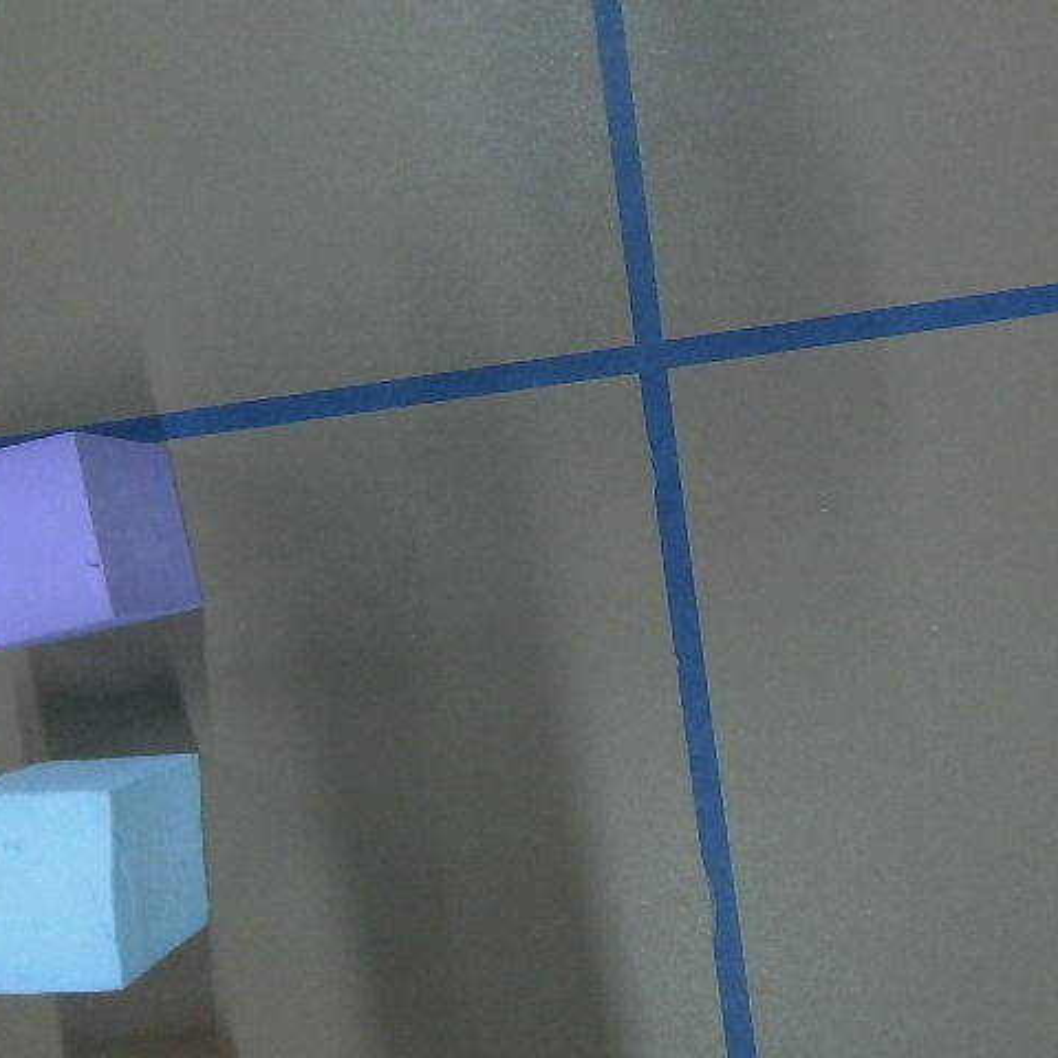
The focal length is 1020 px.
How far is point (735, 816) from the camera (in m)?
0.361
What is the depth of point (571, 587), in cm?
36.6
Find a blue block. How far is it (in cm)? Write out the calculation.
Position in the image: (69, 860)
Opposite edges: (62, 761), (76, 989)
Span in pixels = √((76 − 62)² + (989 − 761)²) = 228 px
Real span ≈ 7.6 cm
Depth = focal length × real span / span in pixels = 1020 × 7.6 / 228 = 34.0 cm
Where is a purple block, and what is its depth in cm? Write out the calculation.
Position in the image: (49, 538)
Opposite edges: (25, 444), (68, 635)
Span in pixels = √((68 − 25)² + (635 − 444)²) = 196 px
Real span ≈ 6.1 cm
Depth = focal length × real span / span in pixels = 1020 × 6.1 / 196 = 31.7 cm
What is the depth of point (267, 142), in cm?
37.4
